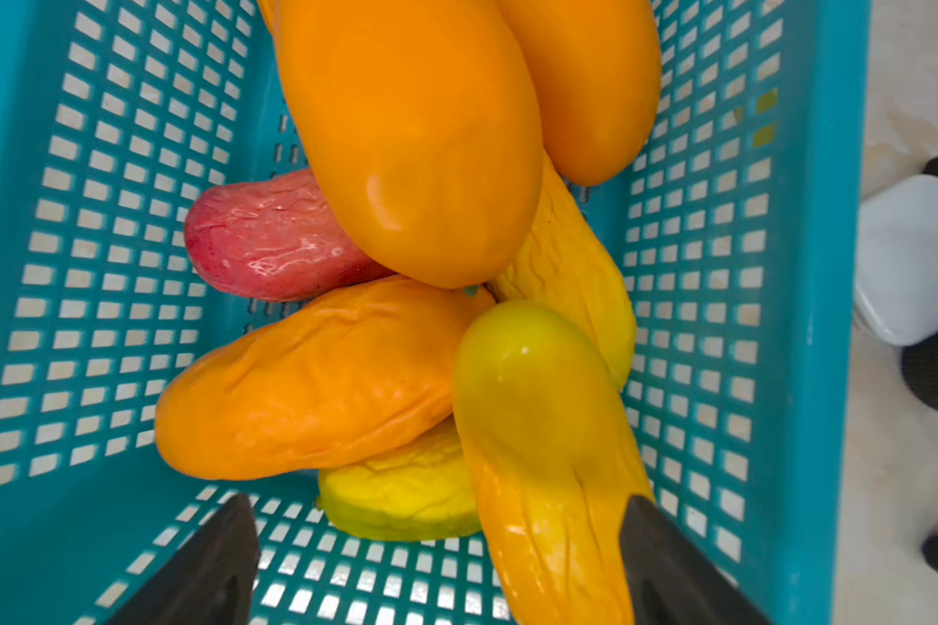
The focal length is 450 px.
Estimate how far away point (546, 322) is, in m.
0.13
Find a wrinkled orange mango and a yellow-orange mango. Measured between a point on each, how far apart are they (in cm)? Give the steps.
Wrinkled orange mango: pixel (315, 380), depth ≈ 15.6 cm
Yellow-orange mango: pixel (547, 444), depth ≈ 12.6 cm
Gap across the image ≈ 7.4 cm
Depth gap = 15.6 - 12.6 = 3.0 cm
Total distance = √(gap across the image² + depth gap²) = √(7.4² + 3.0²) = 8.0 cm
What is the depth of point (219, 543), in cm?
8.2
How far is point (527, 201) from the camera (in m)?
0.14
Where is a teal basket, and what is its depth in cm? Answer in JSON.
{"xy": [21, 161], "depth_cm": 14.3}
